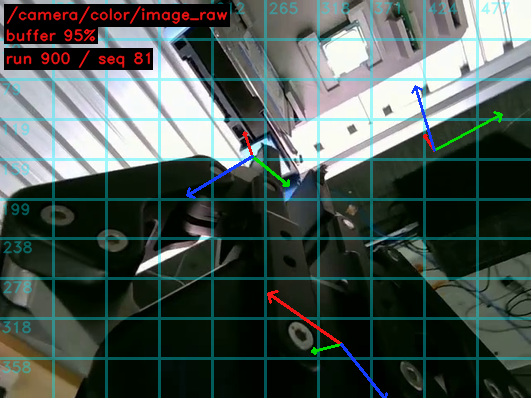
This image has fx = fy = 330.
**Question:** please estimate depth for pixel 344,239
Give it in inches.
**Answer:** 4.3

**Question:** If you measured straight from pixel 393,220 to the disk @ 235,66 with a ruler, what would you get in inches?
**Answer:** 53.2

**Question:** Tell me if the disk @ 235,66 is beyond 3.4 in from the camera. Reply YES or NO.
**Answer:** YES

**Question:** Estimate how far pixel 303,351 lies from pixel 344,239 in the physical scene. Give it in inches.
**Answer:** 2.1

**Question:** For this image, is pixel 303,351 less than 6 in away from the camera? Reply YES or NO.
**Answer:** YES

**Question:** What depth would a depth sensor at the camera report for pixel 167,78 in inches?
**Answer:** 12.7

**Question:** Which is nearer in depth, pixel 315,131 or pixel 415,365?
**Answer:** pixel 415,365

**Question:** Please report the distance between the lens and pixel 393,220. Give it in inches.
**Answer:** 54.7

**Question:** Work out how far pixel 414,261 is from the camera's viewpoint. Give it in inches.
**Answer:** 54.0

